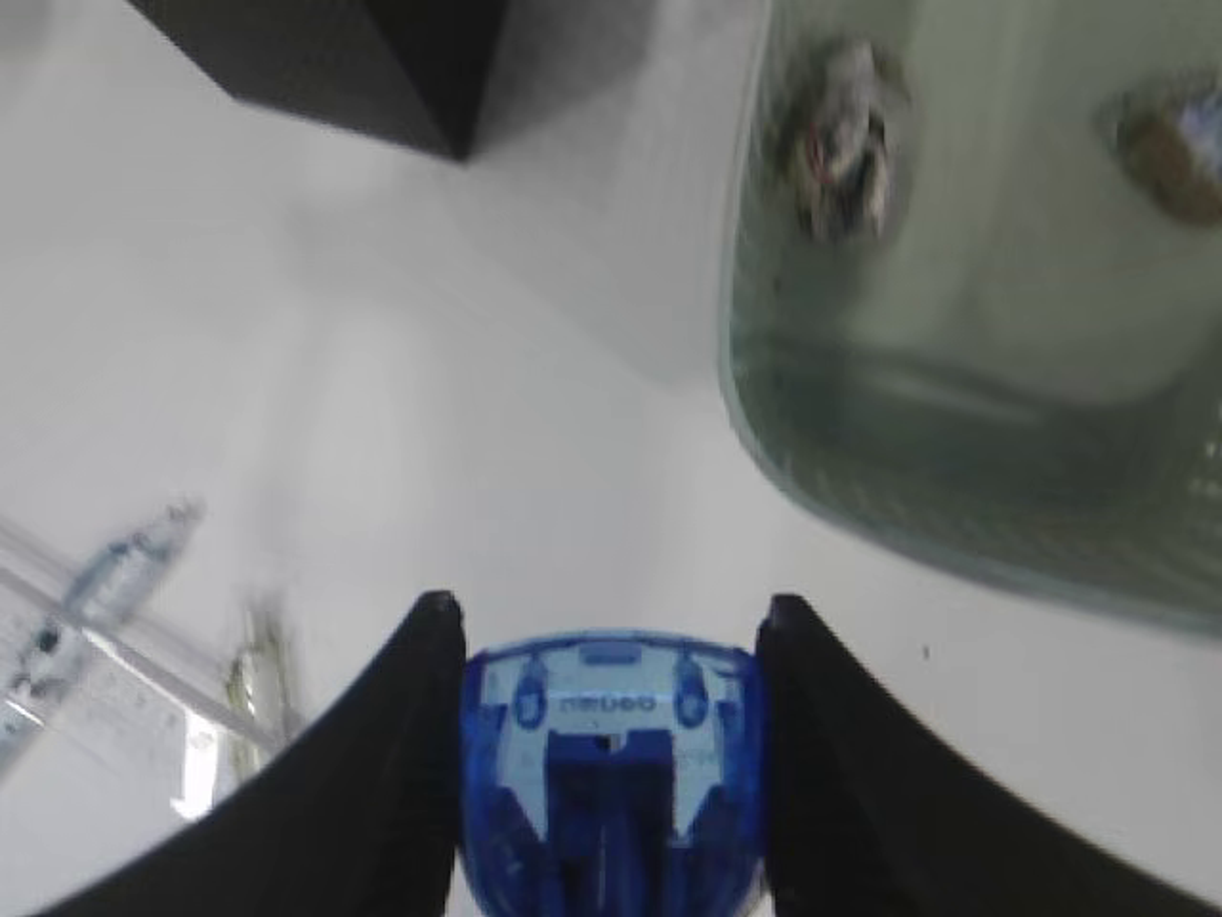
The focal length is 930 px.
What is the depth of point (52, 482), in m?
0.27
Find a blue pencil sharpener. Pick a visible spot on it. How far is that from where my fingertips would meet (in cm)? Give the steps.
Where the fingertips would meet: at (605, 618), depth ≈ 12.1 cm
Blue pencil sharpener: at (613, 746), depth ≈ 9.6 cm
Forward = object depth - fingertip depth = 9.6 - 12.1 = -2.5 cm
Right of the fingertips ≈ 0.1 cm
Down from the fingertips ≈ 0.8 cm
Total distance = √(forward² + right² + down²) = √((-2.5)² + 0.1² + 0.8²) = 2.6 cm
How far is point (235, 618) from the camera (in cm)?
27.0
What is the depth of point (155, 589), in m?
0.27
